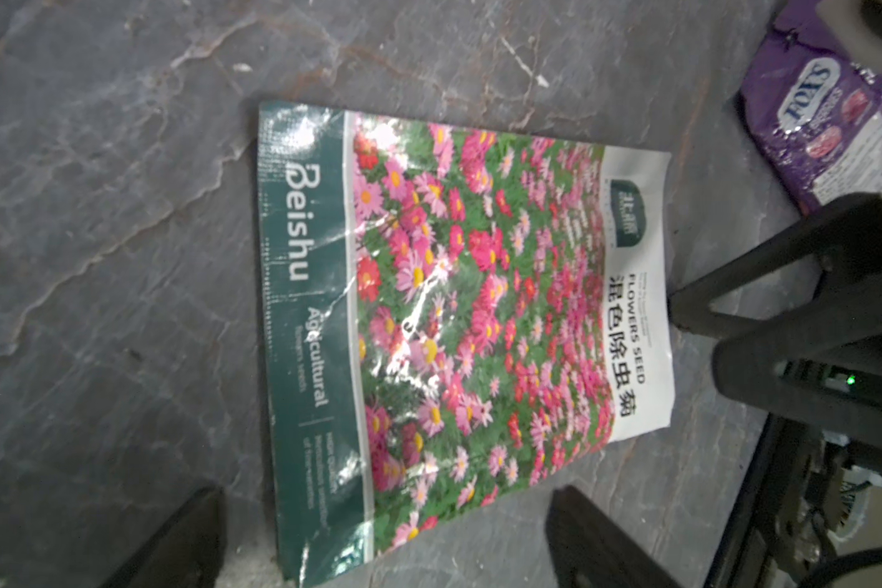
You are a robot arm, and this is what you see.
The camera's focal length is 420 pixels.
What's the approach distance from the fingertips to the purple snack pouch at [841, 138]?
roughly 169 mm
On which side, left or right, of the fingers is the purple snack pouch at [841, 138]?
right
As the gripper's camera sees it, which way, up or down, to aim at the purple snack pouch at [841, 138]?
up
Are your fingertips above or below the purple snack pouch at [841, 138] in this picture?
below
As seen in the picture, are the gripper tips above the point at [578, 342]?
no
